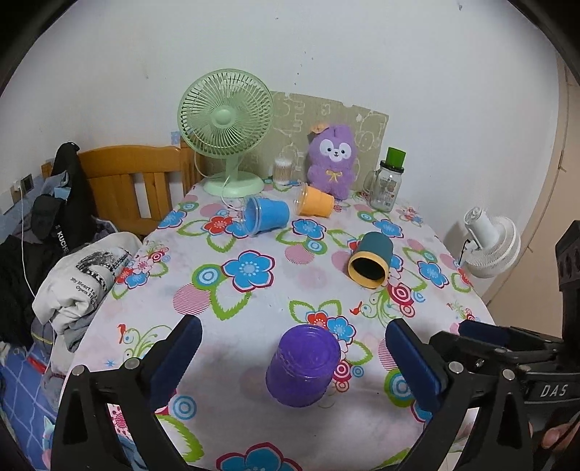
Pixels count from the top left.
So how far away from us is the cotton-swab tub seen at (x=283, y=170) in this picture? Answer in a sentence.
From where the picture was taken, the cotton-swab tub seen at (x=283, y=170) is about 25.3 in away.
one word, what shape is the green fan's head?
round
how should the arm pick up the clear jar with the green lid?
gently, around its body, kept upright
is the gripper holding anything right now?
no, nothing
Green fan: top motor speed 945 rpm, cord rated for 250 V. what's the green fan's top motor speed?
The green fan's top motor speed is 945 rpm.
